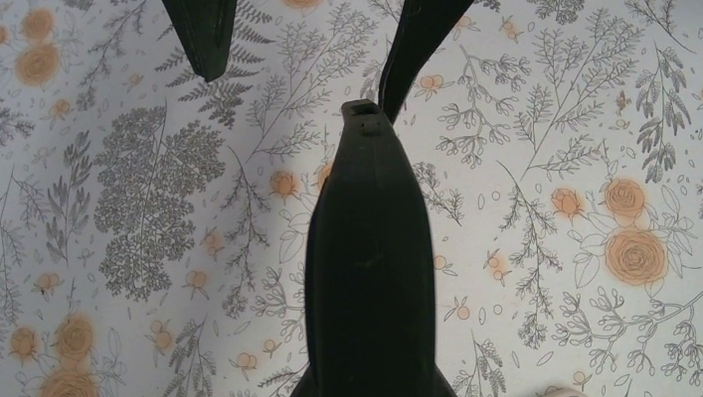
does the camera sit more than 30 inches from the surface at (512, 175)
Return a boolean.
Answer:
false
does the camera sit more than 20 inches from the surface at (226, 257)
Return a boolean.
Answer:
false
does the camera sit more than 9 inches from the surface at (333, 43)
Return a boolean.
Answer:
true
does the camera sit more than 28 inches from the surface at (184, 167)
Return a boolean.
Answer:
false
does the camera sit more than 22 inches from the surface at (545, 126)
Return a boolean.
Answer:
false
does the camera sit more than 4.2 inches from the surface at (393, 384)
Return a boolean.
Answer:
false
